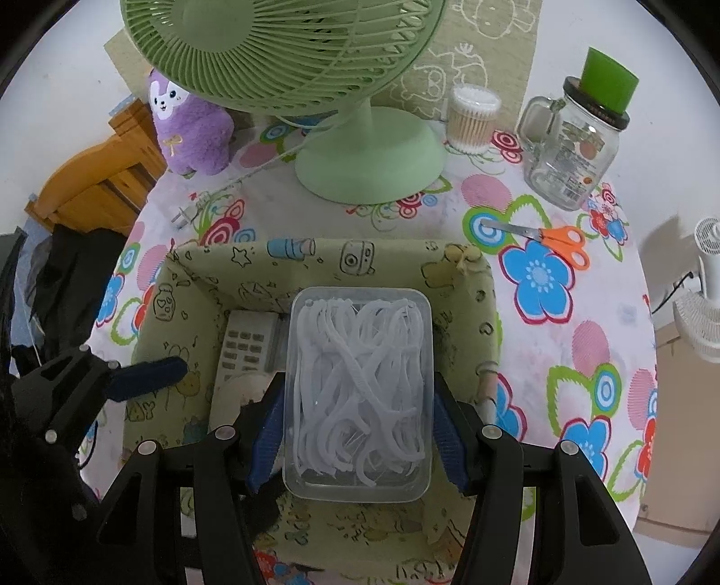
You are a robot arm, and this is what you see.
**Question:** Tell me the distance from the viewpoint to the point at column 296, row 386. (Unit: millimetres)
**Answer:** 106 mm

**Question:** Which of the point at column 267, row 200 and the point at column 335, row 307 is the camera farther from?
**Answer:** The point at column 267, row 200

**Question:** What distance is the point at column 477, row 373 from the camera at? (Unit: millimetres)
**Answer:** 111 mm

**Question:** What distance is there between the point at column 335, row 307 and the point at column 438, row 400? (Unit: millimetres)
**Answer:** 55 mm

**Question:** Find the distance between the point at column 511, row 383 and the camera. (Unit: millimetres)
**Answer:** 189 mm

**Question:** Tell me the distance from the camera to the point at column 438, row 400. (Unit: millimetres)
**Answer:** 94 mm

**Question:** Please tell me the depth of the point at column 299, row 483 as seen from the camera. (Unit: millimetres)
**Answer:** 98 mm

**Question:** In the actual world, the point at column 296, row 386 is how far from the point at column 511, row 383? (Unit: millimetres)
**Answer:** 169 mm

